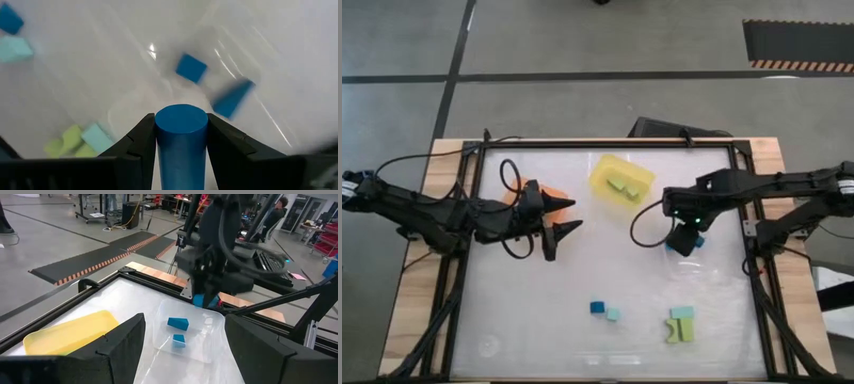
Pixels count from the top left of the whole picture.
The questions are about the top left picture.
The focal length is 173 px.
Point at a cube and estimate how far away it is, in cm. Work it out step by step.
Pixel: (190, 67)
Edge pixels: (178, 61), (203, 74)
Size in pixels = √((203 − 178)² + (74 − 61)²) = 28 px
Real size ≈ 3.7 cm
Depth = focal length × real size / size in pixels = 173 × 3.7 / 28 = 22.9 cm
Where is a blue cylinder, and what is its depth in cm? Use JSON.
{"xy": [181, 142], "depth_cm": 8.6}
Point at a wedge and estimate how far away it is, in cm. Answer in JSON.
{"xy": [232, 97], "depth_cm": 24.2}
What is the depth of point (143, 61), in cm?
26.5
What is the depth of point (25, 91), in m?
0.30
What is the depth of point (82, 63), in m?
0.28
